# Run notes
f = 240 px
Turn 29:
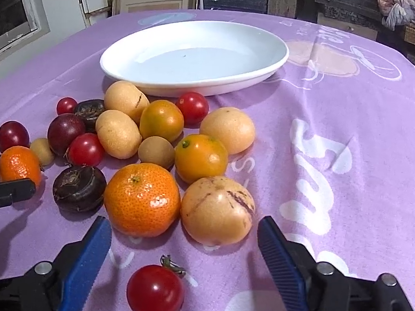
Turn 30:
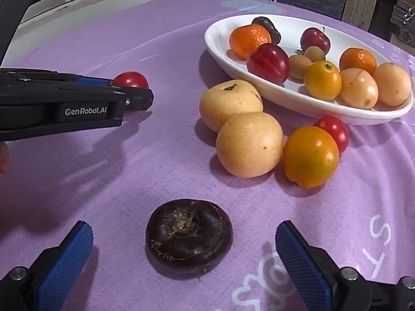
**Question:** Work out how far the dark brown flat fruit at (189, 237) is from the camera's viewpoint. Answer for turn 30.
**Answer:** 11.1 centimetres

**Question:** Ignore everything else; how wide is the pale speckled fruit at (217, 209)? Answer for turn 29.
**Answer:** 4.5 centimetres

